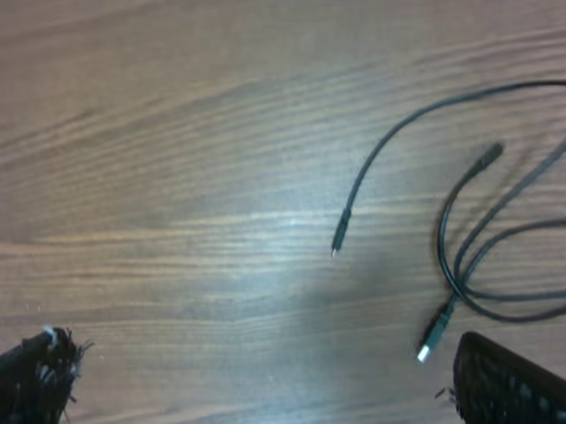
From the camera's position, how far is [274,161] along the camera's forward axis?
339 millimetres

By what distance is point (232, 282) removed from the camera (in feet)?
1.10

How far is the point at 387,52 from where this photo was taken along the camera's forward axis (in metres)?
0.33

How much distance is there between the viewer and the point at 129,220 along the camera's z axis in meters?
0.35

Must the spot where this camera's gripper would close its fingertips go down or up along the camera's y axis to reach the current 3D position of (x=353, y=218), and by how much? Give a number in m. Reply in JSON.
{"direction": "up", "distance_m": 0.029}

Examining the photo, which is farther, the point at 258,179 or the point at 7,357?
the point at 258,179

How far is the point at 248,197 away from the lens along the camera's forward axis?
0.34 metres

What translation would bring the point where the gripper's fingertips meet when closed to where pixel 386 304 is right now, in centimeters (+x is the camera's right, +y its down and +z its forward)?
(8.8, 4.2, 22.4)

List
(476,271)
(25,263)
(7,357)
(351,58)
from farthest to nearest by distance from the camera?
(25,263) > (351,58) > (476,271) > (7,357)

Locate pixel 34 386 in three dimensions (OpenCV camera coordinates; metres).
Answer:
(-0.051, 0.036, 0.076)

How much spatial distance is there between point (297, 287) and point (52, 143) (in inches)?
10.95

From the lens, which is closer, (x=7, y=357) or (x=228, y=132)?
(x=7, y=357)

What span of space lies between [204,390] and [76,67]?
33.3 centimetres

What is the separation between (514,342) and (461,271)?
0.07 meters

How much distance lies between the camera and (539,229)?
30.8 cm

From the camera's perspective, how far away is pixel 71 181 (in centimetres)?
36.3

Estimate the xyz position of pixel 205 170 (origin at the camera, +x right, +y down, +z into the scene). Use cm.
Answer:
(-7.0, -3.8, 34.6)

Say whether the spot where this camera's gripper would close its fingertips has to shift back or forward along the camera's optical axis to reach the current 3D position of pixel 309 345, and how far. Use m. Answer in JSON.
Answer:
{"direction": "forward", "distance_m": 0.230}

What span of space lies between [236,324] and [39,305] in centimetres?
19.5

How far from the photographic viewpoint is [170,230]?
1.137ft

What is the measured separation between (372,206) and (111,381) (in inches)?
11.12

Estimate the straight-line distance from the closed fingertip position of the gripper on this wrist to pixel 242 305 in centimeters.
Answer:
24.6

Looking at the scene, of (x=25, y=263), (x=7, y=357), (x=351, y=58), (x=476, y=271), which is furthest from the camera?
(x=25, y=263)

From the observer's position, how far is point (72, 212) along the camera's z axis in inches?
14.20

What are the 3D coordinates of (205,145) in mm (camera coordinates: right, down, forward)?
(-71, -61, 348)

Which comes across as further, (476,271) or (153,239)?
(153,239)

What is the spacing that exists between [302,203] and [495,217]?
15.7 centimetres
